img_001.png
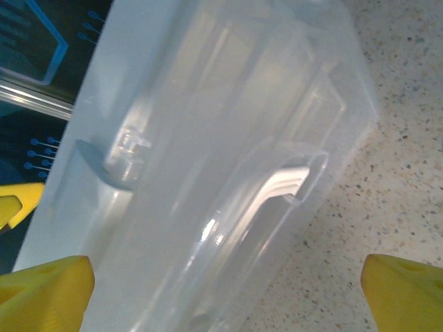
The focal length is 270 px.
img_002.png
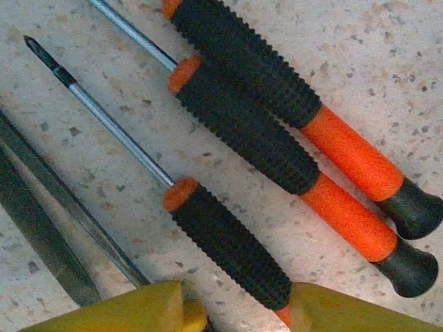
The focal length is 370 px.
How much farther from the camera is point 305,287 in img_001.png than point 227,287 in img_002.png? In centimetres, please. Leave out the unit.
8.8
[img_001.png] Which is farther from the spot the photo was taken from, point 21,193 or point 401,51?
point 21,193
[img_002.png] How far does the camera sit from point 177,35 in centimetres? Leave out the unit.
9.7
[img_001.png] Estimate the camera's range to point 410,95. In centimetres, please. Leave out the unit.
17.9
